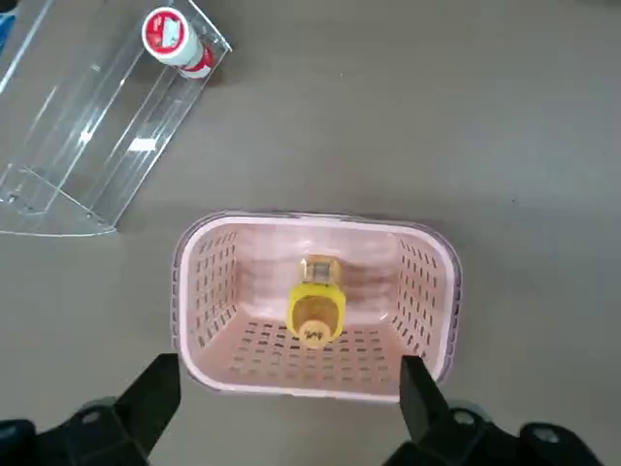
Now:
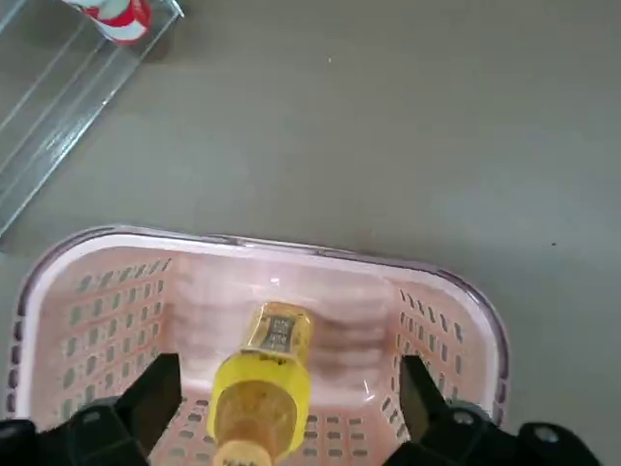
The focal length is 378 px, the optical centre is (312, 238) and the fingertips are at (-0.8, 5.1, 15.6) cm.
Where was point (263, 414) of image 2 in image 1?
[322, 310]
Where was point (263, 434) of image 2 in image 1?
[323, 319]
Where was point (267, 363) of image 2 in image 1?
[319, 286]
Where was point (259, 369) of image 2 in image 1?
[315, 289]
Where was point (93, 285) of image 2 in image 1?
[205, 249]
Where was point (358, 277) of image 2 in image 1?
[371, 233]
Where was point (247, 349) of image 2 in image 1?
[305, 280]
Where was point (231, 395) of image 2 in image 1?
[301, 303]
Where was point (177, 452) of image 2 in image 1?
[260, 351]
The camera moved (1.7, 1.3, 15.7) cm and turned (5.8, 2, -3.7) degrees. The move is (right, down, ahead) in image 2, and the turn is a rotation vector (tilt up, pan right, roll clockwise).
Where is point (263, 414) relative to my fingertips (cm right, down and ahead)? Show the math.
Match in image 1: (322, 310)
Lens distortion: small
With the camera's turn undone = (322, 310) rotated by (-5.8, -2, 3.7) degrees = (303, 351)
Shift in y = 351 - 414 = -63 px
Pixels from centre = 351 - 238 = 113 px
Depth = (focal length · move down - pixels from centre · move ahead) / shift = (378 · 1.3 - 113 · 15.7) / (-63) = (491.4 - 1774.1) / (-63) = -1282.7 / (-63) = 20.4 cm
Right of the camera = (x - centre x) · depth / focal length = (263 - 312) · 20.4 / 378 = -2.6 cm
Down from the camera = (y - centre y) · depth / focal length = (414 - 238) · 20.4 / 378 = 9.5 cm
From the fingertips = (right, down, depth) - fingertips = (-2.6, 9.5, 20.4) - (-0.8, 5.1, 15.6) = (-1.8, 4.4, 4.8) cm
Between the fingers? no
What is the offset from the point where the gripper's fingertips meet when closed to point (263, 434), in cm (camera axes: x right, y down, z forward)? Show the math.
Match in image 1: (323, 319)
Lens distortion: small
With the camera's turn undone = (323, 319) rotated by (-5.8, -2, 3.7) degrees = (303, 360)
Shift in y = 360 - 434 = -74 px
Pixels from centre = 360 - 238 = 122 px
Depth = (focal length · move down - pixels from centre · move ahead) / shift = (378 · 1.3 - 122 · 15.7) / (-74) = (491.4 - 1915.4) / (-74) = -1424 / (-74) = 19.2 cm
Right of the camera = (x - centre x) · depth / focal length = (263 - 312) · 19.2 / 378 = -2.5 cm
Down from the camera = (y - centre y) · depth / focal length = (434 - 238) · 19.2 / 378 = 10.0 cm
From the fingertips = (right, down, depth) - fingertips = (-2.5, 10.0, 19.2) - (-0.8, 5.1, 15.6) = (-1.7, 4.9, 3.6) cm
Between the fingers? no
